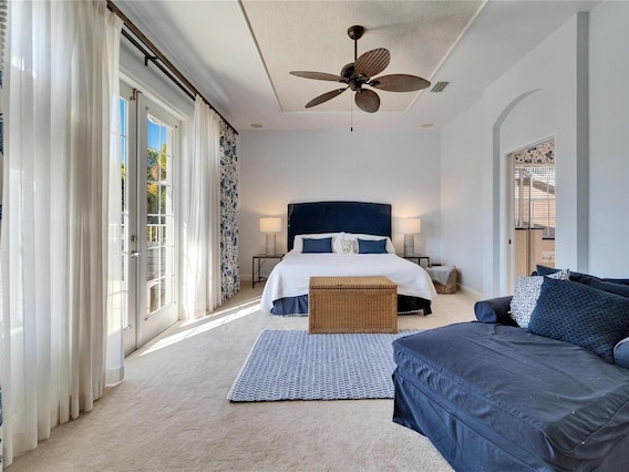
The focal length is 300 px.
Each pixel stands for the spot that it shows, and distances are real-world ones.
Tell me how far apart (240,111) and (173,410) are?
4.05 meters

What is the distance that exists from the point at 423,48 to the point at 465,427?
3.09 meters

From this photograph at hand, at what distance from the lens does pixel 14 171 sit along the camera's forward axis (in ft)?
4.72

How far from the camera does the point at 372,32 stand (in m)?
2.61

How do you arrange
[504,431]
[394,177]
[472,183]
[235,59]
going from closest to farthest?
[504,431] < [235,59] < [472,183] < [394,177]

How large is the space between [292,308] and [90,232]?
2.27 meters

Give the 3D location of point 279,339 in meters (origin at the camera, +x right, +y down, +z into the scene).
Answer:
(-0.33, 1.01, 2.89)

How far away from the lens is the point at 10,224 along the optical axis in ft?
4.66

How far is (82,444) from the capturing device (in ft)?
5.15

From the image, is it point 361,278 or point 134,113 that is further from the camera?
point 361,278

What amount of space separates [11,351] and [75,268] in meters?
0.47

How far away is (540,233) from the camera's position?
4.24m

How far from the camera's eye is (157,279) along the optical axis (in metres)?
3.10

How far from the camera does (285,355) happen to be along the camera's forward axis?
8.37 ft

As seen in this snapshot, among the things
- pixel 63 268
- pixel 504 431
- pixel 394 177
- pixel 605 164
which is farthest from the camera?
pixel 394 177

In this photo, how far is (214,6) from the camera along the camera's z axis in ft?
7.56

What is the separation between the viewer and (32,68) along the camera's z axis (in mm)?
1501

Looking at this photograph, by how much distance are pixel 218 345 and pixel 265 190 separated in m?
3.36

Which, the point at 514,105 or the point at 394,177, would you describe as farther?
the point at 394,177

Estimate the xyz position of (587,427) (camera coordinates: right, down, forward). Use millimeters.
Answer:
(958, 670, 1009)

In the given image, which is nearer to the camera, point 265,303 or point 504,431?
point 504,431

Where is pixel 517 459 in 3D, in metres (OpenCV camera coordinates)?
(0.76, 0.83, 1.08)

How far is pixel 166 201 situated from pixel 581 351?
3572mm
